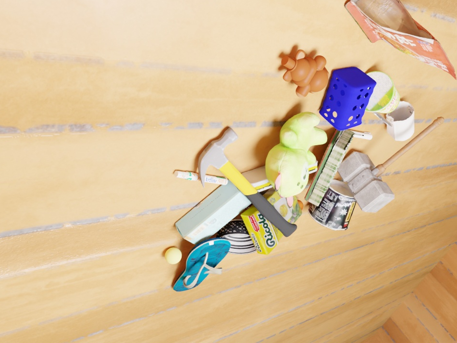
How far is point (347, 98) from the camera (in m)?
0.97
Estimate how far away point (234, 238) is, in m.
1.12
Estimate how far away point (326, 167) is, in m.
1.14
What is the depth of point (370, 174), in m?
1.17
